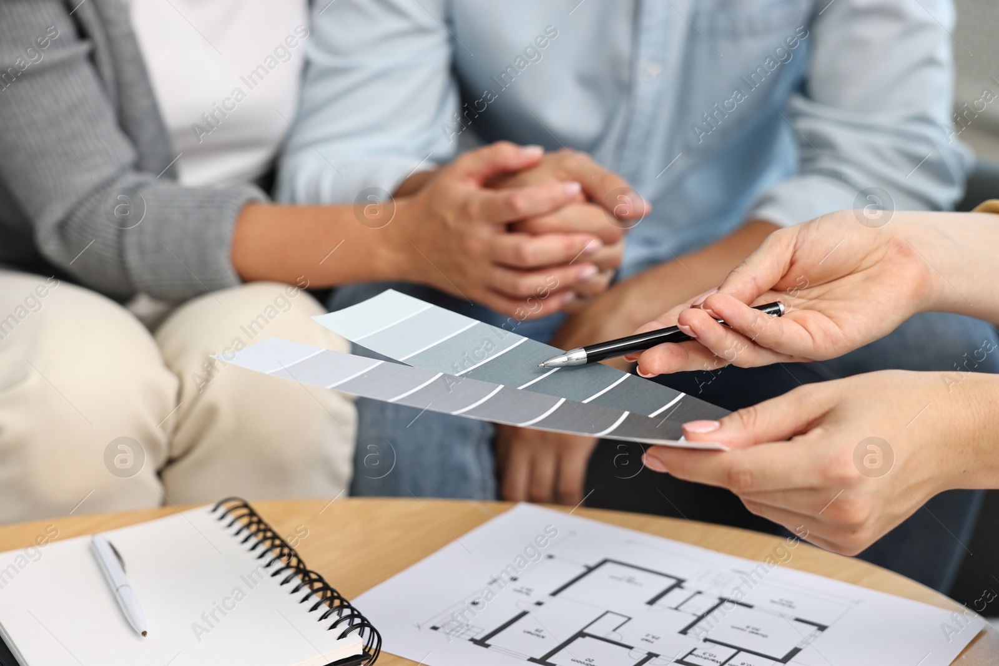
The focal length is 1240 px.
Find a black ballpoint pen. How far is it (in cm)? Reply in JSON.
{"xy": [634, 342], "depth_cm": 71.9}
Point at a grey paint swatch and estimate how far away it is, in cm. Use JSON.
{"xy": [452, 394], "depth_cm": 67.7}
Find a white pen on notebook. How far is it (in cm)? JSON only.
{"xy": [119, 581], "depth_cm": 72.3}
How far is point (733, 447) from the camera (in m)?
0.690
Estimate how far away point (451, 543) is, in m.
0.837
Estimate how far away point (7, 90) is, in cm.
105.6
